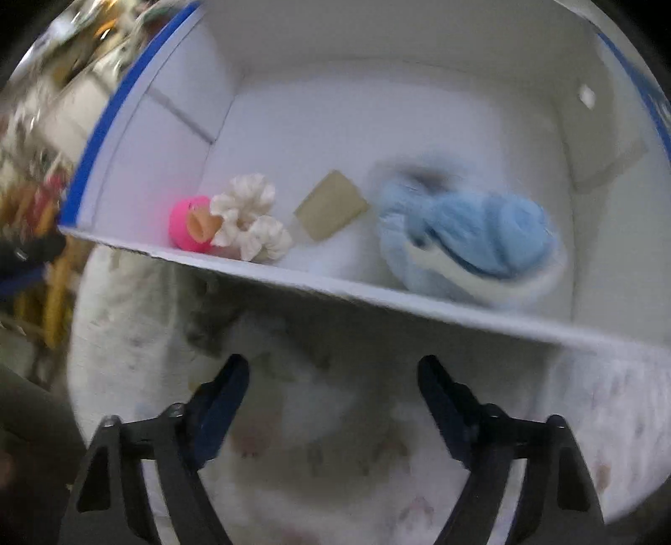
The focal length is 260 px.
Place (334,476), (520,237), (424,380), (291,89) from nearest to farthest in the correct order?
(520,237) → (424,380) → (334,476) → (291,89)

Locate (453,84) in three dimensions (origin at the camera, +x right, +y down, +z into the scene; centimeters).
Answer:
(10.6, -18.2, 15.5)

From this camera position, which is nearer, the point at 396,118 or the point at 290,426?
the point at 290,426

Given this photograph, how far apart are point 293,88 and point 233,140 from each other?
0.075 m

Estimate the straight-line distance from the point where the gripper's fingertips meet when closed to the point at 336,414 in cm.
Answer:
3.6

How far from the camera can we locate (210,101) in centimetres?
17.2

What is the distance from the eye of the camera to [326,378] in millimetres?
145

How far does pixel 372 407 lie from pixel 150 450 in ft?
0.379

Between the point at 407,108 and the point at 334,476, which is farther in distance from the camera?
the point at 407,108

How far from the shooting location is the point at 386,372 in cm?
14.1

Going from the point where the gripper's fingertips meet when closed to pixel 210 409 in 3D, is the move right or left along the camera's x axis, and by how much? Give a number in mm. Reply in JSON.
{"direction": "left", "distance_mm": 43}

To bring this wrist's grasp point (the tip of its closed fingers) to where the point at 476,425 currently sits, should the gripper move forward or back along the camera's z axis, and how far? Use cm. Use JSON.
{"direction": "back", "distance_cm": 6.4}

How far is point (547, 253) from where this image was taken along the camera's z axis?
0.065 m

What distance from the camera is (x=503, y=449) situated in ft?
0.168

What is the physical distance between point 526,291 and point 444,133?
149 mm

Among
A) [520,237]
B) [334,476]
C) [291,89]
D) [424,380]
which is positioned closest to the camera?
[520,237]

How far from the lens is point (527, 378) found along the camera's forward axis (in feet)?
0.409

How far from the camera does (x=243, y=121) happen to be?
0.194 meters

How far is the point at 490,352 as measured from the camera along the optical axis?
5.31 inches

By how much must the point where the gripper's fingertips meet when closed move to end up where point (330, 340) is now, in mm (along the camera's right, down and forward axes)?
(-3, -7, 22)

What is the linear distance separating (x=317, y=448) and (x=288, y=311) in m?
0.087

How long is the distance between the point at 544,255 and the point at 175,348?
21.9 centimetres

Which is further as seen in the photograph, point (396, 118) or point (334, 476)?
point (396, 118)

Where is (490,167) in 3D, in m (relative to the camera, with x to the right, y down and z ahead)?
(0.116, -0.091, 0.148)

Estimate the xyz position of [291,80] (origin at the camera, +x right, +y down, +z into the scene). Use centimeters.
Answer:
(-4.0, -20.4, 18.6)

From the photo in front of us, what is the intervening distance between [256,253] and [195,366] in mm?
90

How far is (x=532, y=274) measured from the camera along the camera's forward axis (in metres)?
0.067
